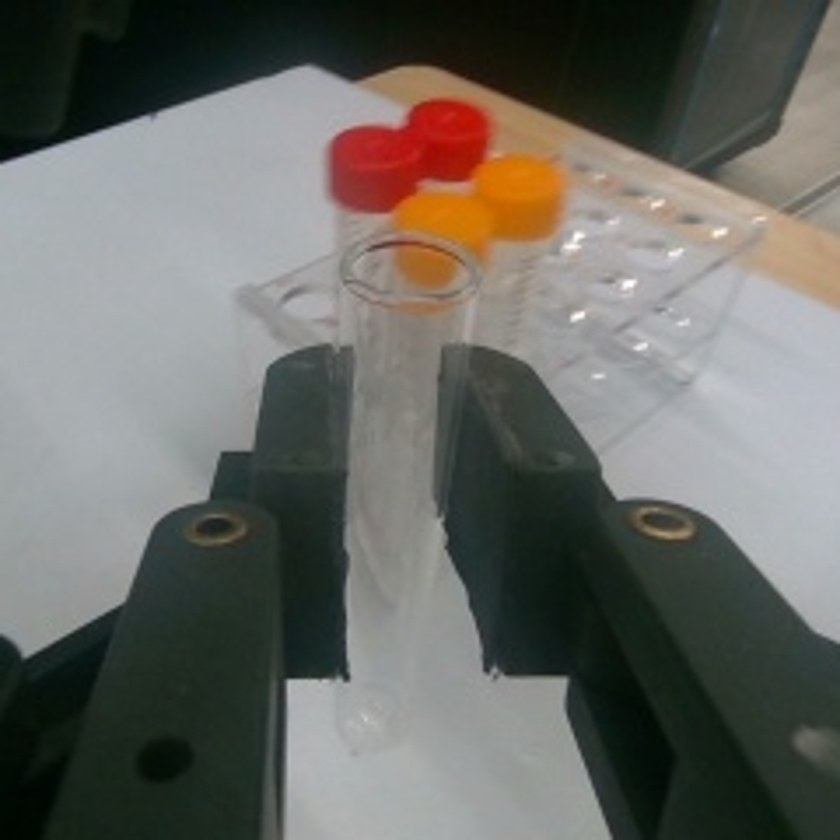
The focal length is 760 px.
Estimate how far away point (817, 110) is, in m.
2.108
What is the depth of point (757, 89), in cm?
161.6
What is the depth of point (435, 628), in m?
0.224
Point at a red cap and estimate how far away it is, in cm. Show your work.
Pixel: (372, 148)
Endpoints: (330, 169), (421, 169)
Size in pixels = 421 - 330 = 91 px
Actual size ≈ 1.9 cm
Depth = focal length * actual size / size in pixels = 760 * 1.9 / 91 = 15.9 cm
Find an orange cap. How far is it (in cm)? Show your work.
Pixel: (516, 180)
Endpoints: (477, 197), (561, 197)
Size in pixels = 561 - 477 = 84 px
Actual size ≈ 1.8 cm
Depth = focal length * actual size / size in pixels = 760 * 1.8 / 84 = 16.3 cm
